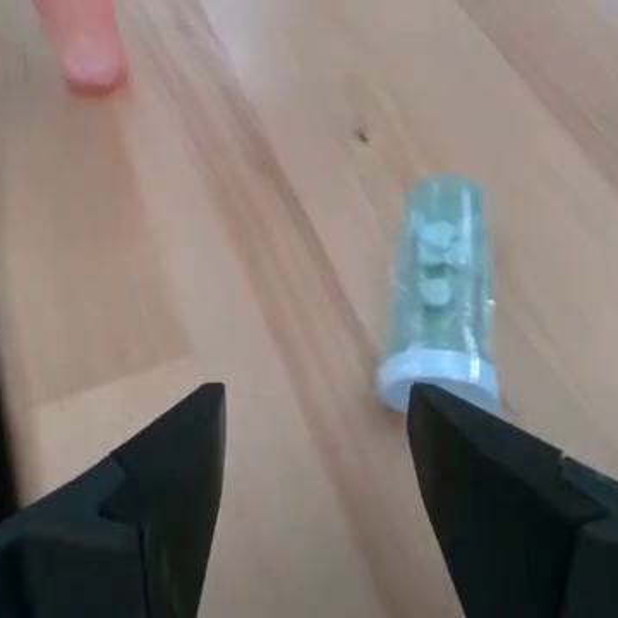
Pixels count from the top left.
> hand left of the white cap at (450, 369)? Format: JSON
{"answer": true}
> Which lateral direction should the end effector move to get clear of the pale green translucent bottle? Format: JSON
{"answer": "left"}
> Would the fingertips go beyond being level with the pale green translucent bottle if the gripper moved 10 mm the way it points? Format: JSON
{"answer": false}
